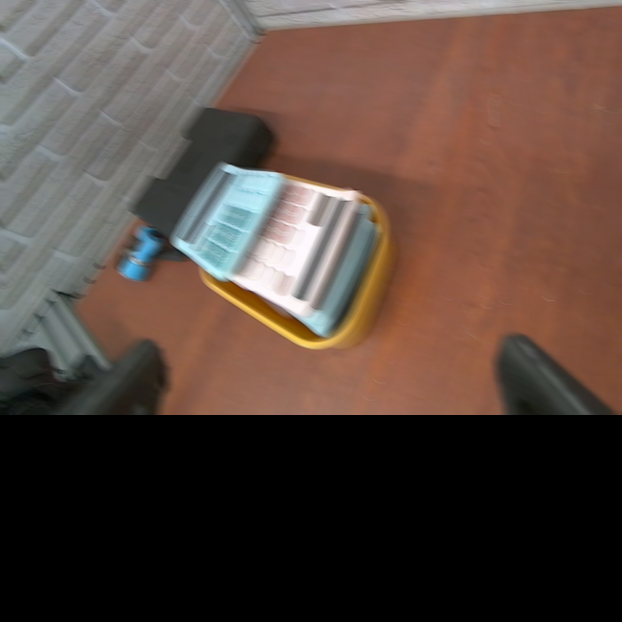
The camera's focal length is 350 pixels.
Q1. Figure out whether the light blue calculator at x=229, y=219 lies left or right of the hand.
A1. I'm going with left.

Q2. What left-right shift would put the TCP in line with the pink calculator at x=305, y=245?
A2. It comes to 0.031 m to the left.

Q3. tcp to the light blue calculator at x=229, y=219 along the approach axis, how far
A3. 0.264 m more.

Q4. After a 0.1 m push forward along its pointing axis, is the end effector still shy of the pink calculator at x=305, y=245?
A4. Yes.

